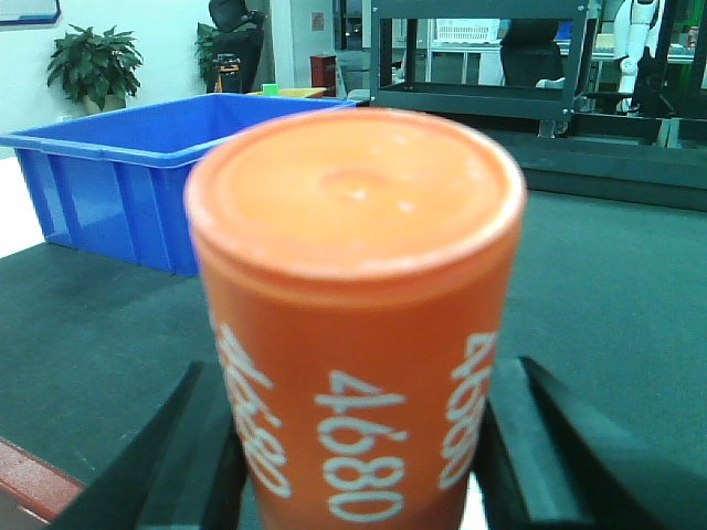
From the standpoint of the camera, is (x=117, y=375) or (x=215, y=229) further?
(x=117, y=375)

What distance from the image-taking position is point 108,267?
0.78 meters

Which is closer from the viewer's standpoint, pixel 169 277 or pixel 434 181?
pixel 434 181

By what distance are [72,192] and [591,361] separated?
71.4 centimetres

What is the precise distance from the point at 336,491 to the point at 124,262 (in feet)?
2.48

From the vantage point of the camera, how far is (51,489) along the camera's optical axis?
0.41 m

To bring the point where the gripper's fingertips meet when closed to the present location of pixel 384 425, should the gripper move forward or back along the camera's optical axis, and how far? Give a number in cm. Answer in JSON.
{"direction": "back", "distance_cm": 3.1}

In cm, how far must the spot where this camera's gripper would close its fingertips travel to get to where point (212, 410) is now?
3.5

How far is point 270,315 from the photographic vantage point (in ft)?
0.23

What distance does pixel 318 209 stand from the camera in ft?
0.25

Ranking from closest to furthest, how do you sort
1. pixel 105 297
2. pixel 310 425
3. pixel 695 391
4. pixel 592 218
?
1. pixel 310 425
2. pixel 695 391
3. pixel 105 297
4. pixel 592 218

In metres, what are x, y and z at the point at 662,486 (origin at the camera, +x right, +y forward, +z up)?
(0.038, 0.067, -0.030)

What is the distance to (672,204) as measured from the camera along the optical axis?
38.03 inches

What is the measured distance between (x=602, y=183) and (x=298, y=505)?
1.07 meters

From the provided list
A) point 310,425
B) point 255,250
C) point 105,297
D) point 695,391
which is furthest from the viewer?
point 105,297

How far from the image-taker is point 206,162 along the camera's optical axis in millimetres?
87

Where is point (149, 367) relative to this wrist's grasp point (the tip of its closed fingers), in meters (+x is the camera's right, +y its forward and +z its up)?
(-0.206, 0.433, -0.092)

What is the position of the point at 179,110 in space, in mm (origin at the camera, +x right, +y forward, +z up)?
(-336, 1061, 263)

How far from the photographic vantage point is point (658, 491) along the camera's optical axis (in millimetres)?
66

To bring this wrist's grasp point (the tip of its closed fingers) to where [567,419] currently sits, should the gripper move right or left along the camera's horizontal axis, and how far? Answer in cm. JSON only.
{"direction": "right", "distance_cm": 3.3}

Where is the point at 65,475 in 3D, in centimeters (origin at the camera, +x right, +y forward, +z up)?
(-22.4, 42.8, -17.9)

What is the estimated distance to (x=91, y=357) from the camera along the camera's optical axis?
57.4cm

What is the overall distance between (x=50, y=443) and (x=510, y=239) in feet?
1.64

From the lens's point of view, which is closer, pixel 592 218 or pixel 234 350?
pixel 234 350

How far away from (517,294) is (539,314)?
0.05 metres

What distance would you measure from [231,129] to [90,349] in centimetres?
65.5

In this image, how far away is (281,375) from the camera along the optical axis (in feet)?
0.26
